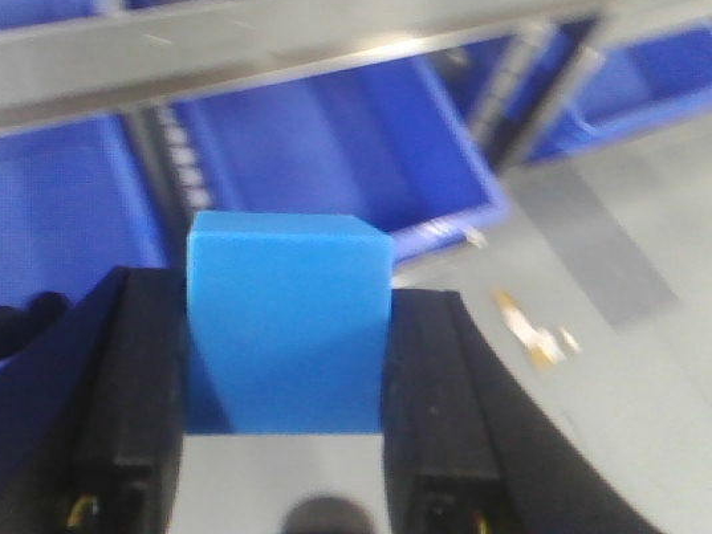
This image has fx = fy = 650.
Prompt: the blue block at (x=289, y=289) broader than 50 millimeters
Response: Nope.

Prompt: what is distance of the blue bin at (x=369, y=143) to the camera
In millimeters, please.
Response: About 1037 millimeters.

Prompt: What is the true 3D distance from the blue bin at (x=369, y=143) to the blue block at (x=289, y=289), in millimeters?
Response: About 949 millimeters.

